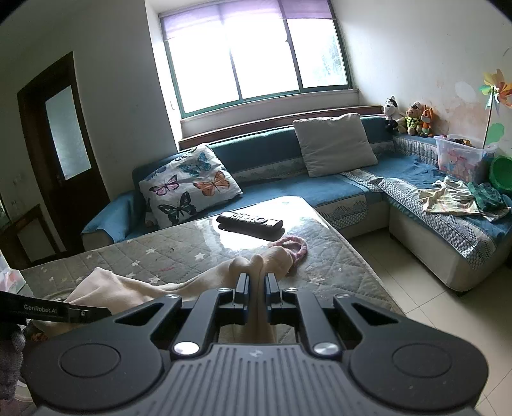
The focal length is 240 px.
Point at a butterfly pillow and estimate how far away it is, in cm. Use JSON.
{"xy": [189, 185], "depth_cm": 152.5}
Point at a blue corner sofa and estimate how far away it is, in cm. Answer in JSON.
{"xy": [320, 189], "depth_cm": 147.3}
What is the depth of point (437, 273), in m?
0.94
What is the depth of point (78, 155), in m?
2.00
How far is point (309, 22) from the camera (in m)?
2.05
